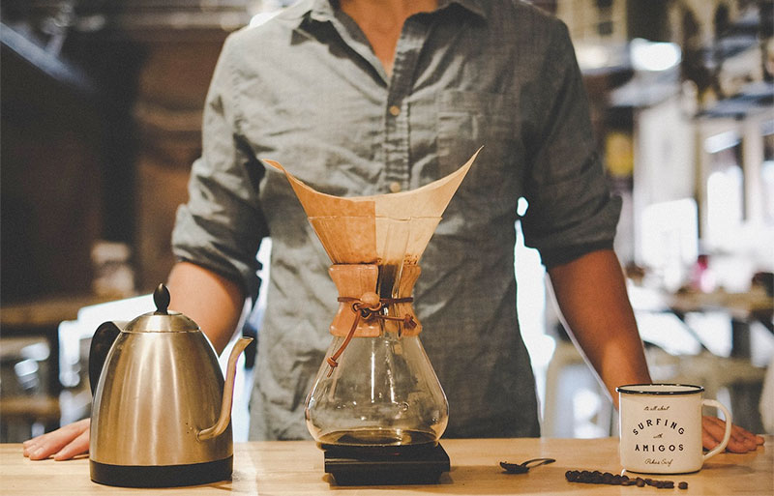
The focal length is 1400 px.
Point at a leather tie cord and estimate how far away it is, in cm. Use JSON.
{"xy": [367, 313], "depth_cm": 133.8}
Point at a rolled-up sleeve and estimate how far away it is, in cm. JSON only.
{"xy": [223, 192], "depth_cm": 187.4}
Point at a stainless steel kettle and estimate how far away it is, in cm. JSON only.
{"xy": [159, 402], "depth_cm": 133.7}
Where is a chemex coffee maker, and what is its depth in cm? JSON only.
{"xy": [378, 337], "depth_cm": 134.9}
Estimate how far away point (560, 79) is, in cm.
187.5
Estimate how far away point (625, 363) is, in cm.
171.4
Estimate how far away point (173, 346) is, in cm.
136.3
